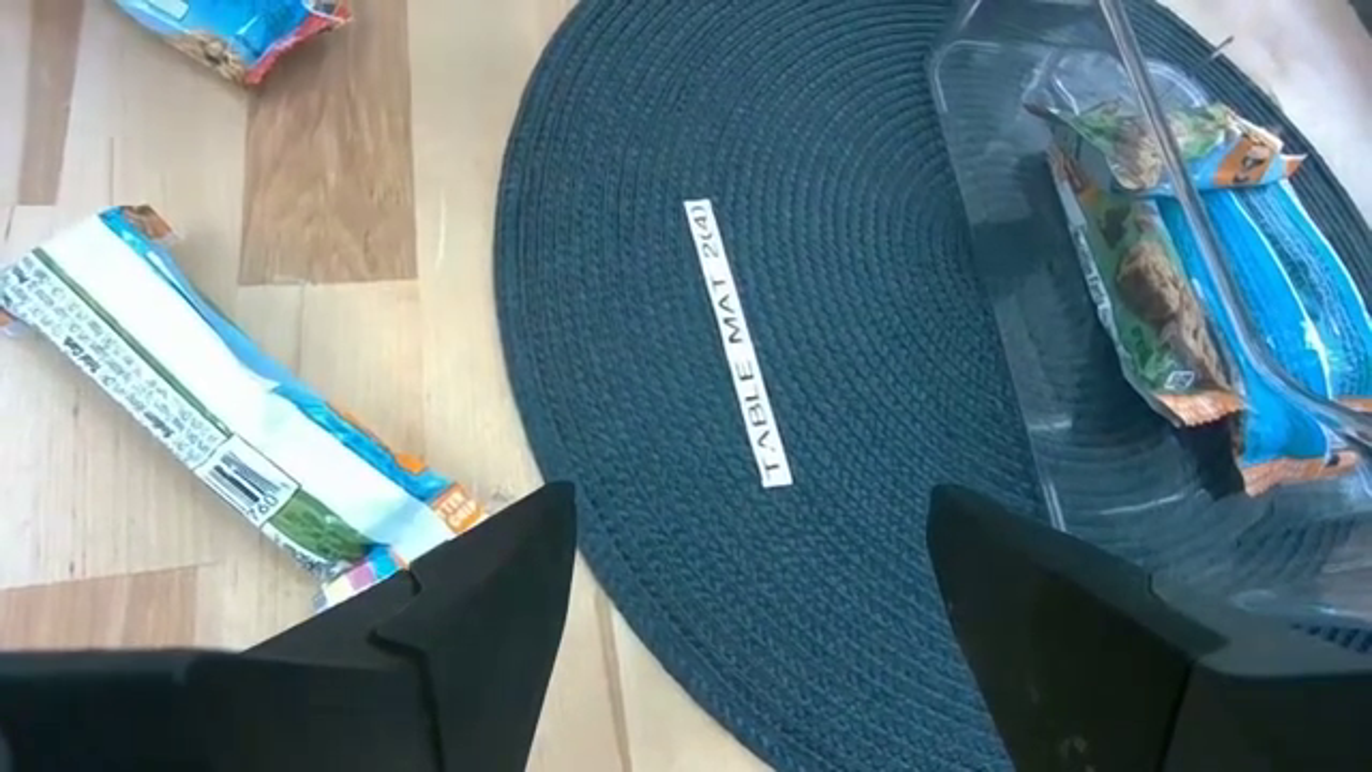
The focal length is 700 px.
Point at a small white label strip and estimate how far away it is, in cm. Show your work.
Pixel: (744, 372)
Edges: (695, 199), (778, 485)
Size in pixels = √((778 − 695)² + (485 − 199)²) = 298 px
True size ≈ 9.4 cm
Distance = focal length × true size / size in pixels = 700 × 9.4 / 298 = 22.1 cm
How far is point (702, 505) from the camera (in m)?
0.187
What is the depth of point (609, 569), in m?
0.176
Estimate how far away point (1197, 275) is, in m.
0.220
